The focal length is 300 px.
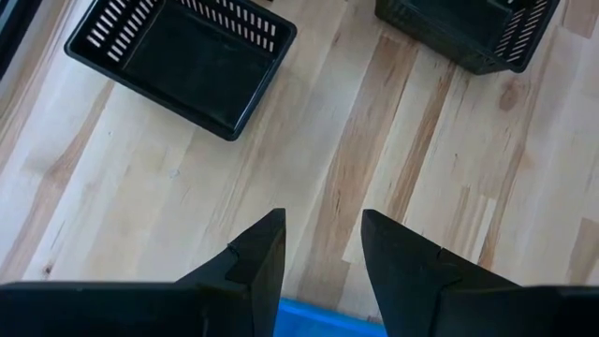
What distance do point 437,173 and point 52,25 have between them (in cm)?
41.5

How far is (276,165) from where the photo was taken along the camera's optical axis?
303 mm

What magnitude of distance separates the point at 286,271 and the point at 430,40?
0.276m

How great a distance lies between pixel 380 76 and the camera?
12.57 inches

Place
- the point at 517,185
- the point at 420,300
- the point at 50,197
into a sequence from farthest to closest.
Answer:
1. the point at 517,185
2. the point at 50,197
3. the point at 420,300

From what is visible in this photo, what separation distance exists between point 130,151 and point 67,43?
100 millimetres

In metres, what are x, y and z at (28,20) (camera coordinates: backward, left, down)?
(-0.291, 0.264, -0.146)

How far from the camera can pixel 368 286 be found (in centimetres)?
30.9

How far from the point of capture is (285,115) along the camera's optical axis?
30.8 cm

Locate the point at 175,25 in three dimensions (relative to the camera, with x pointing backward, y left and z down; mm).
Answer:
(-302, 127, -146)

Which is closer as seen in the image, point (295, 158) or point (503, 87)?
point (295, 158)

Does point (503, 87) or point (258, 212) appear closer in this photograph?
point (258, 212)

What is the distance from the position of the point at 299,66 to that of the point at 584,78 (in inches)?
12.66

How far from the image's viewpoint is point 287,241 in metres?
0.303

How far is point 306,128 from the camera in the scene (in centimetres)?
30.9

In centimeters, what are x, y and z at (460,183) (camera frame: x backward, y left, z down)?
(-32.0, -16.8, 1.2)

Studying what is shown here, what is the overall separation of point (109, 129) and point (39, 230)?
0.112 m

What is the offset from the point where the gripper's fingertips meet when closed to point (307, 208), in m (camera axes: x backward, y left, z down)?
(-0.194, 0.004, 0.018)

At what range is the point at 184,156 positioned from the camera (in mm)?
296

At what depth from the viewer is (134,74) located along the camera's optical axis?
0.969ft

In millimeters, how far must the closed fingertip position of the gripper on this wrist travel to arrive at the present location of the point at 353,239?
209

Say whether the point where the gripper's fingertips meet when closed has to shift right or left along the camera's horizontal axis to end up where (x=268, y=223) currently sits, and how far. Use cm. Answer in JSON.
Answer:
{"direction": "left", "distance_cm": 2.0}

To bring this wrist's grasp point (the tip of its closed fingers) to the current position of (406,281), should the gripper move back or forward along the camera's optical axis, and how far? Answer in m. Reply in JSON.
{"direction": "back", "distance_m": 0.037}

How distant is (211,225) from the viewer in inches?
11.58

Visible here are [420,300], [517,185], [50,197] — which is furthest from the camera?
[517,185]

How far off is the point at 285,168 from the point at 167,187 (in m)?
0.117

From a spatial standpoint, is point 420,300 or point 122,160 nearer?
point 420,300
